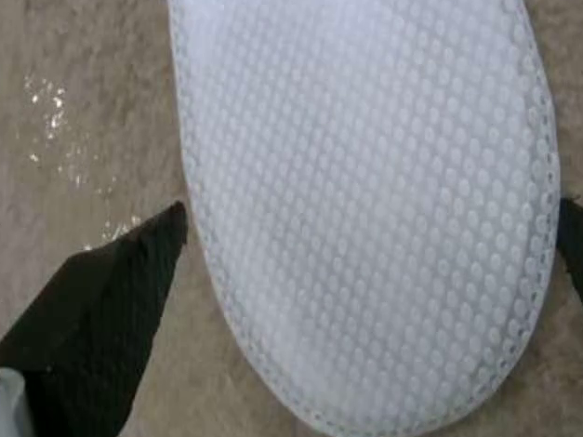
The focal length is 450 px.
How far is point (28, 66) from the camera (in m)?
0.203
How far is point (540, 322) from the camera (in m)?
0.118
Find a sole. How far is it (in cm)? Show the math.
Pixel: (364, 145)
Opposite edges: (185, 174), (555, 135)
Apparent span = √((555 - 185)² + (174 - 135)²) = 372 px
Real span ≈ 11.6 cm
Distance = focal length · real span / apparent span = 450 · 11.6 / 372 = 14.0 cm
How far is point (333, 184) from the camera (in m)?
0.138
